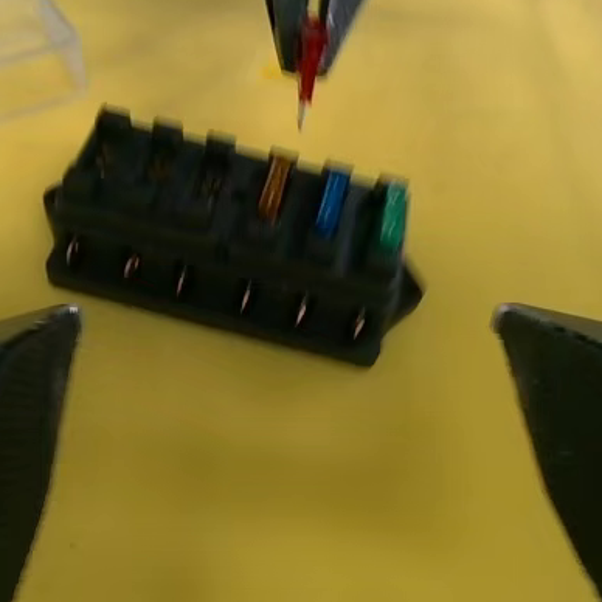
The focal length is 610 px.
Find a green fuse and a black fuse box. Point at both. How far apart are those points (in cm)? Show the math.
Green fuse: at (394, 196), depth ≈ 16.1 cm
Black fuse box: at (211, 231), depth ≈ 15.6 cm
Offset across the image ≈ 4.9 cm
Depth offset = 16.1 − 15.6 = 0.5 cm
Straight-line distance = √(offset across the image² + depth offset²) = √(4.9² + 0.5²) = 4.9 cm
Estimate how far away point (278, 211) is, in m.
0.16
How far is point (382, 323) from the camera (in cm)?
15.7
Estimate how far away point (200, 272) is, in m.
0.16
